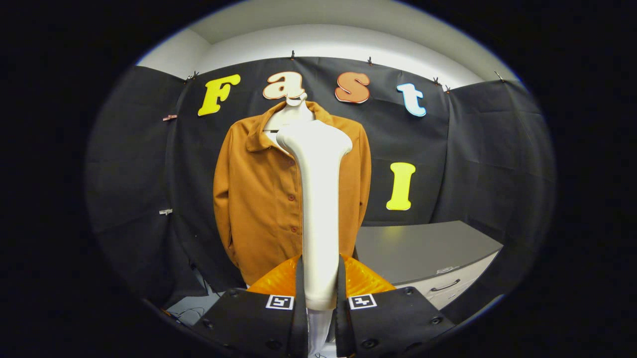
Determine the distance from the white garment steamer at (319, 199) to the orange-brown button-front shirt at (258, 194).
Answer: 33.0 centimetres
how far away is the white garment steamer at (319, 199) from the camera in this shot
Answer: 12.2 centimetres
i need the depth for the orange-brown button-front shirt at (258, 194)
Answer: 40.7 centimetres
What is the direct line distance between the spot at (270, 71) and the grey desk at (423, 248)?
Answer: 120.1 centimetres
